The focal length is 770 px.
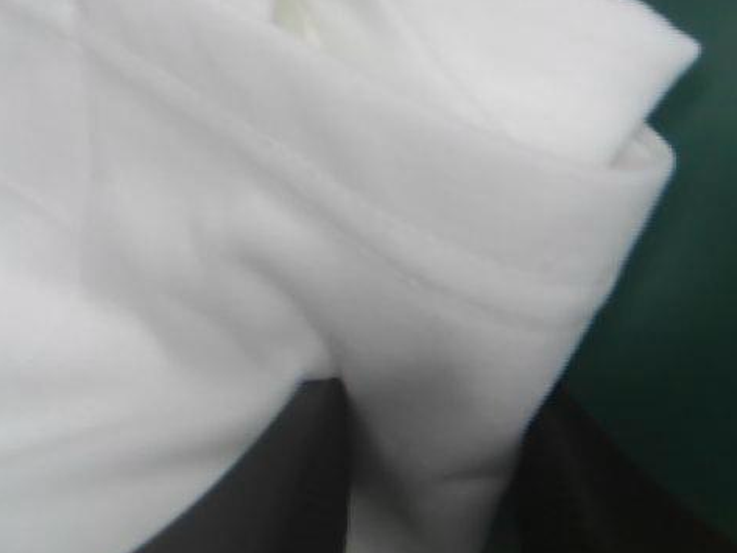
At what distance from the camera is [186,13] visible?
0.135 m

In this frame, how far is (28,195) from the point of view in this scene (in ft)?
0.546

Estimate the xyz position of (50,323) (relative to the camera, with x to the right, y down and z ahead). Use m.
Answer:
(-0.064, 0.009, 0.163)

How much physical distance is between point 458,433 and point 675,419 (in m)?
0.032

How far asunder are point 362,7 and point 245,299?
0.055 metres

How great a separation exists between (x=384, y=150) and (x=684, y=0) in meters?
0.049

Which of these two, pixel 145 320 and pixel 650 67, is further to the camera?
pixel 145 320

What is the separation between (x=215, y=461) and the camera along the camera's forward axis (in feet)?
0.471

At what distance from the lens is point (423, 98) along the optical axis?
0.386 feet

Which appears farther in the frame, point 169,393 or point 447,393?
point 169,393

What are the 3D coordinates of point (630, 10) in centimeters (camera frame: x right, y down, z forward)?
(3.8, -3.9, 10.8)

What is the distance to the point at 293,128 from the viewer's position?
13.0 centimetres

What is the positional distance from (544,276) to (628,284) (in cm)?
1.4

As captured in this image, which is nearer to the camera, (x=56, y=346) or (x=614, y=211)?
(x=614, y=211)

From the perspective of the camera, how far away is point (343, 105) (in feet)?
0.402

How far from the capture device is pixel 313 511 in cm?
9.6

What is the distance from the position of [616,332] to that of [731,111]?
1.43 inches

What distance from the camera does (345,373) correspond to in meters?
0.130

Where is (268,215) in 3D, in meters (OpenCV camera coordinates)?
(-0.017, -0.011, 0.136)

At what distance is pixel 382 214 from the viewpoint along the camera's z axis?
4.85 inches
